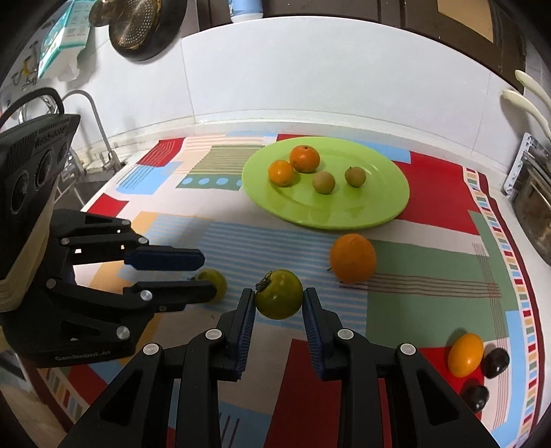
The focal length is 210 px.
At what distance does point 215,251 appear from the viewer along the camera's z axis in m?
0.201

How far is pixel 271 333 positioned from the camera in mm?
146

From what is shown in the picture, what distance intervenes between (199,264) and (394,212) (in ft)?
0.630

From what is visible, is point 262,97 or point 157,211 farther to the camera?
point 262,97

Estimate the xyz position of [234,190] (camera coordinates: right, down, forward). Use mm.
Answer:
(-58, -61, 266)

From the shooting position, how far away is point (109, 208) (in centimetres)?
26.7

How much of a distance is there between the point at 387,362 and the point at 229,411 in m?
0.111

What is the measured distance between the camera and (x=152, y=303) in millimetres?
97

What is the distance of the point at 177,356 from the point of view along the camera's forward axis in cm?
6.7

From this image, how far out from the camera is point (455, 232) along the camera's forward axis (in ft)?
0.652

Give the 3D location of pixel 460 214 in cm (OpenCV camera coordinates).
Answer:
(26.1, -3.3, 22.0)

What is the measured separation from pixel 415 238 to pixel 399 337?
11.3cm

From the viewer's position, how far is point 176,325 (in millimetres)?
150

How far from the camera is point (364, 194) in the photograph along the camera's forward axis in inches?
9.39

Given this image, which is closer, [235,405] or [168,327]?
[235,405]

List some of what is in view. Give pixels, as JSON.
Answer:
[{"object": "oval orange-yellow fruit", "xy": [466, 354]}, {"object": "dark round fruit", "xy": [496, 357]}]

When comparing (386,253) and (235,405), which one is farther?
(386,253)

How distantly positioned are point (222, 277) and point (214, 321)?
0.120 ft
